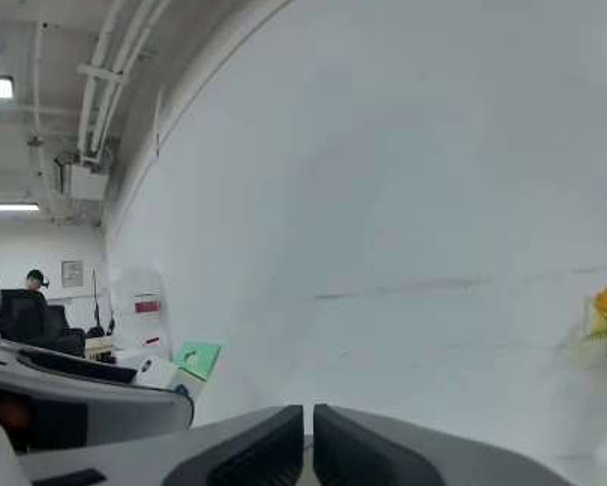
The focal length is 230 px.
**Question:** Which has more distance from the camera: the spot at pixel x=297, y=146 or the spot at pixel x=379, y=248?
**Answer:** the spot at pixel x=297, y=146

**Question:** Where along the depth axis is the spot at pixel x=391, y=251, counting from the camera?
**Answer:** 39.4 cm

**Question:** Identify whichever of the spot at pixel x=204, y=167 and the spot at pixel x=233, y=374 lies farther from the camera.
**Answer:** the spot at pixel x=204, y=167

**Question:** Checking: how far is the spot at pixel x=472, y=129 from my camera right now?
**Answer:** 32.5 cm

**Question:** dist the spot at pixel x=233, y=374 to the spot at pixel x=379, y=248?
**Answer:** 62.9 cm

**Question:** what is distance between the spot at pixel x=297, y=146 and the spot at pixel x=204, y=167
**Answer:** 50.8 cm

